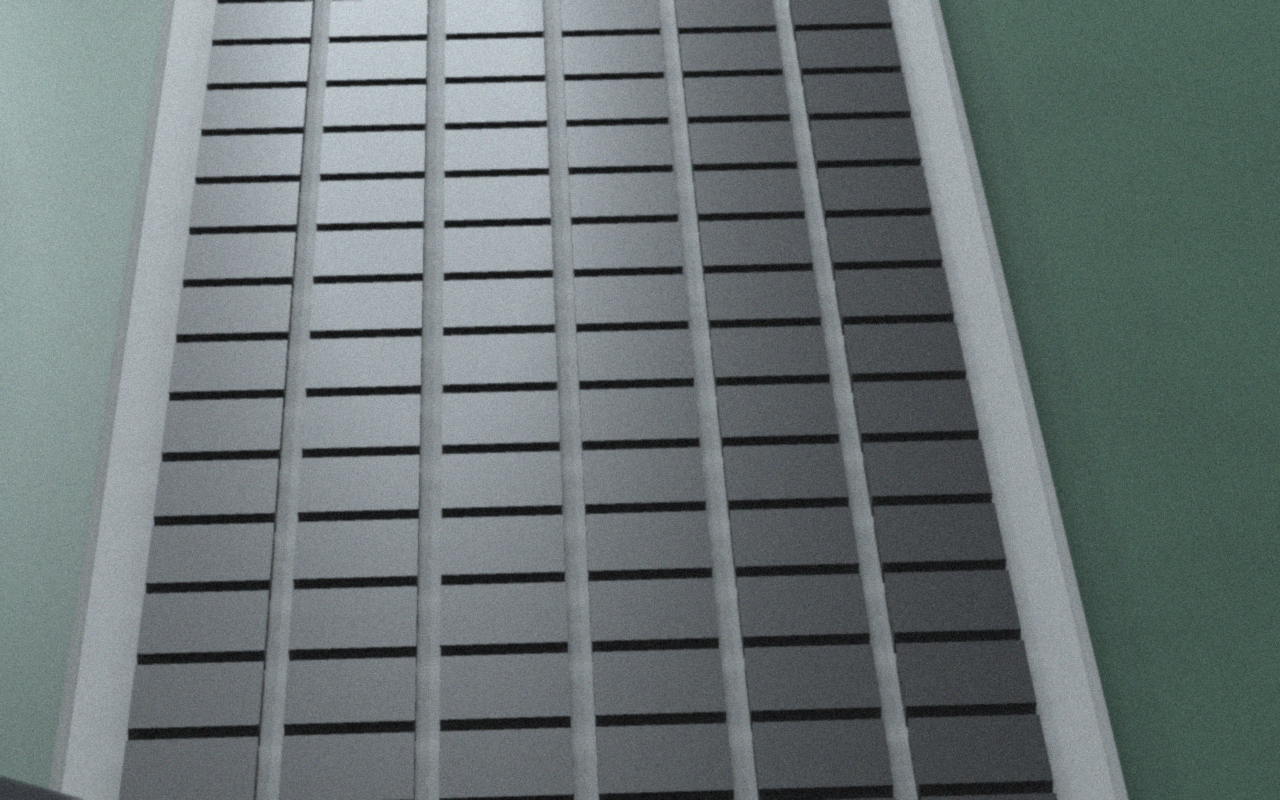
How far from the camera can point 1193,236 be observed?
2.557 ft

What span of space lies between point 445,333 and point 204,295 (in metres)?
0.037

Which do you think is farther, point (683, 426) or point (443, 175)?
point (443, 175)

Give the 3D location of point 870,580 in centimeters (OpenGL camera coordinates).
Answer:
(3.0, -2.3, -64.8)

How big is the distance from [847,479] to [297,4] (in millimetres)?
192

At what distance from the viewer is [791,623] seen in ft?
2.070

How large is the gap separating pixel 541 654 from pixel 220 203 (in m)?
0.152

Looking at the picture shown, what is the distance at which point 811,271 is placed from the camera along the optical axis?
72.8cm

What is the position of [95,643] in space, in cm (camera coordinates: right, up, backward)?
(-6.9, -3.1, -63.5)

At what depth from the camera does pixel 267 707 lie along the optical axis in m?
0.620

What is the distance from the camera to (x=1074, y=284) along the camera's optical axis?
76.4 centimetres

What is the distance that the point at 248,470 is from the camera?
67.2cm

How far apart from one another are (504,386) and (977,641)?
0.098 m

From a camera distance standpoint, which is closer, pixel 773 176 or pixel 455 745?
pixel 455 745

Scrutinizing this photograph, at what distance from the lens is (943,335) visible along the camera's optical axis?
708 millimetres

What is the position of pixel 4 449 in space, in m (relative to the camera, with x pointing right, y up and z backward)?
(-0.091, -0.007, -0.718)

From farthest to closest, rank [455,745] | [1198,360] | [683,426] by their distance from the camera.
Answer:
[1198,360] → [683,426] → [455,745]

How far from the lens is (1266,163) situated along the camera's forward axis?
805 millimetres

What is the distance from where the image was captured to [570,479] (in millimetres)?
675

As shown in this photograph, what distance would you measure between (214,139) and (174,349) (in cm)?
7.7

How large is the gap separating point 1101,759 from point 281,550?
0.118 metres

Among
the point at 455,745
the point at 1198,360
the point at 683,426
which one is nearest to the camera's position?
the point at 455,745
